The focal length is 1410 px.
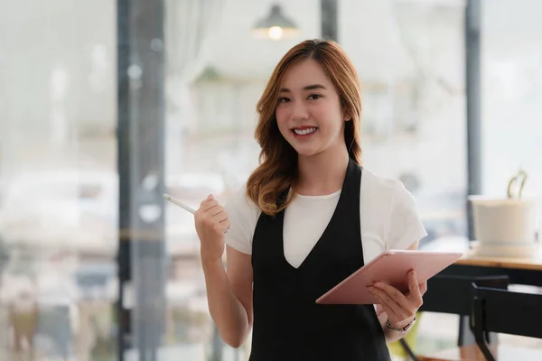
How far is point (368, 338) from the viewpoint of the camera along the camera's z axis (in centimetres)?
300

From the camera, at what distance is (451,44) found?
8497mm

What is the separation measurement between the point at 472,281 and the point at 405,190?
1424 mm

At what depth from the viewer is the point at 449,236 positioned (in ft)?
27.9

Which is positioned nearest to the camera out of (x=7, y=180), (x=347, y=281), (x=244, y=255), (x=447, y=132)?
(x=347, y=281)

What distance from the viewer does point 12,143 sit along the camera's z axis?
22.0 feet

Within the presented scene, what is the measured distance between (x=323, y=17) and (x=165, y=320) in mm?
1907

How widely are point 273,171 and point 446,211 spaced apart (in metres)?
5.33

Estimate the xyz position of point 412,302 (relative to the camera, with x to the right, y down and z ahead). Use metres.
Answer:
(0.29, 0.25, 2.86)

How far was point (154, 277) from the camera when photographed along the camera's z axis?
7.32 metres

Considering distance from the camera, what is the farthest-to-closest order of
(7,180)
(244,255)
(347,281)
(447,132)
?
(447,132), (7,180), (244,255), (347,281)

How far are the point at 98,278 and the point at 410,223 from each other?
4.21 metres

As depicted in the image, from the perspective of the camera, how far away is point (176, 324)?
294 inches

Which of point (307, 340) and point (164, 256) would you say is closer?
point (307, 340)

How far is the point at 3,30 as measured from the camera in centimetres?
672

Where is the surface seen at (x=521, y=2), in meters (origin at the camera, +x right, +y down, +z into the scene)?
(1.47, -1.05, 8.29)

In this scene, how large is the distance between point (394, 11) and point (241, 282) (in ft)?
16.9

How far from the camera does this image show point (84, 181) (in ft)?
22.9

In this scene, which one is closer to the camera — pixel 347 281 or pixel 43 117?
pixel 347 281

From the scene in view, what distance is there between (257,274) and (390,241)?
300 millimetres

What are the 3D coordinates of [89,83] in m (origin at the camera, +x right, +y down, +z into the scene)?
(-0.90, -0.48, 7.01)

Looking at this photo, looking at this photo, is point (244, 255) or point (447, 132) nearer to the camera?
point (244, 255)

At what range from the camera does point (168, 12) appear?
730cm
